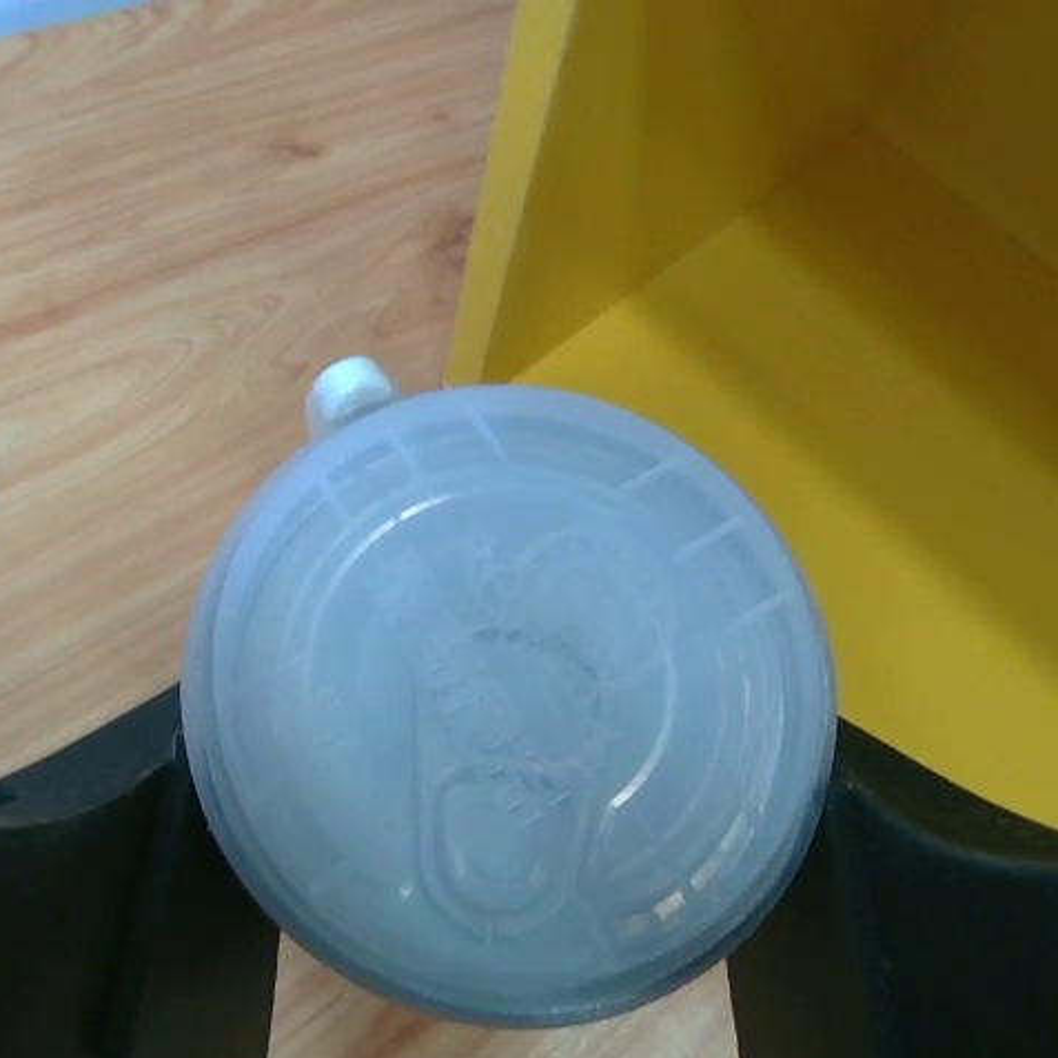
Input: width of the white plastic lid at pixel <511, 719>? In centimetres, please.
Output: 6.8cm
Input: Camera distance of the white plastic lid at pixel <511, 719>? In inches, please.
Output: I'd say 3.5in.
